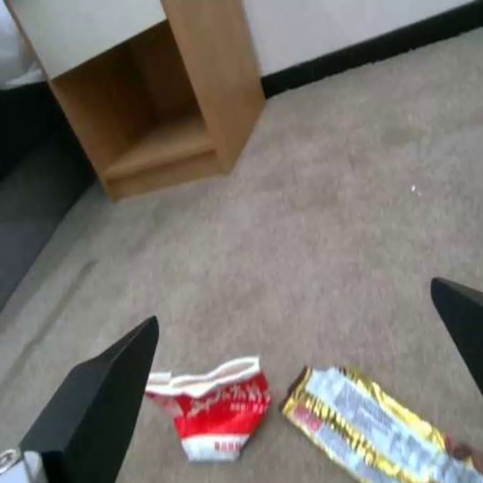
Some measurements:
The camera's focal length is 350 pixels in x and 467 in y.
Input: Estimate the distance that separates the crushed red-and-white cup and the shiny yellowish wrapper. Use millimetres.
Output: 177mm
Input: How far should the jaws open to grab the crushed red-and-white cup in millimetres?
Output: 85mm
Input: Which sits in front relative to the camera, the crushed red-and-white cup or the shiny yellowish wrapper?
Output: the shiny yellowish wrapper
